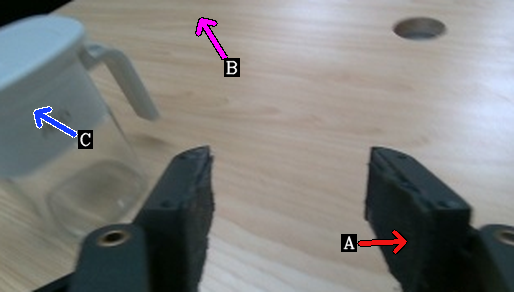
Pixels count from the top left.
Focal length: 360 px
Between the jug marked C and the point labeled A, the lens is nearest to the point labeled A.
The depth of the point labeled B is 46.3 centimeters.
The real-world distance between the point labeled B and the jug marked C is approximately 31.7 centimeters.
